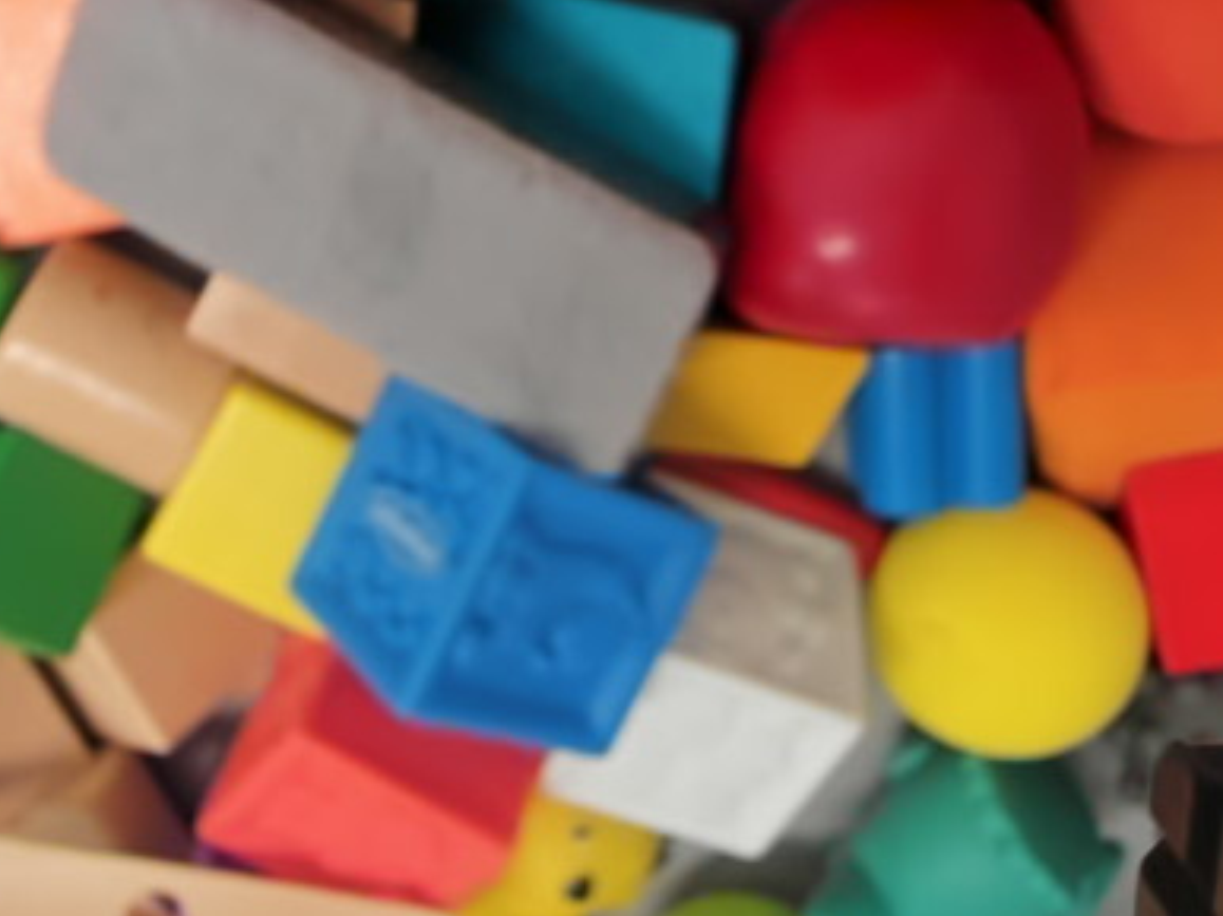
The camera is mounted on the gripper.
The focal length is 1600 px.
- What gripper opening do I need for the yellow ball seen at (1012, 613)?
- Approx. 6.1 cm.
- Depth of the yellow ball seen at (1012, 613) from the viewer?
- Approx. 35.1 cm.
